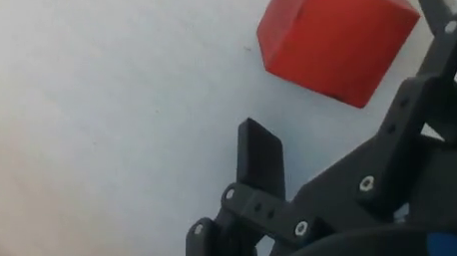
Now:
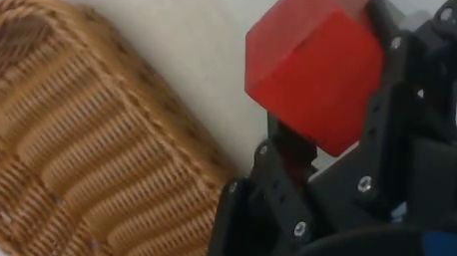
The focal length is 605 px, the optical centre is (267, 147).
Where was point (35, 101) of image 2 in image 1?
out of view
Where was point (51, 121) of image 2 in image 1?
out of view
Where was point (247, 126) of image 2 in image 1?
[34, 253]
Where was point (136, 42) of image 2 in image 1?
out of view
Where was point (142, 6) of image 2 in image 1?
out of view
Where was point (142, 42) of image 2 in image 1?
out of view
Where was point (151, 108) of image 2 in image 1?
out of view
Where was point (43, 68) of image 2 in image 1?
out of view
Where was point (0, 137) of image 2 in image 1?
out of view
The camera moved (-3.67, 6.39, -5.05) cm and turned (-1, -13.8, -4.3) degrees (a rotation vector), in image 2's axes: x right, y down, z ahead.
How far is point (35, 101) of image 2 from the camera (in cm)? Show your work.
In image 1: out of view, so can't triangulate
Depth by eye ≈ 43.1 cm
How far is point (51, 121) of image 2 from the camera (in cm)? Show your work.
In image 1: out of view, so can't triangulate
Depth by eye ≈ 43.8 cm
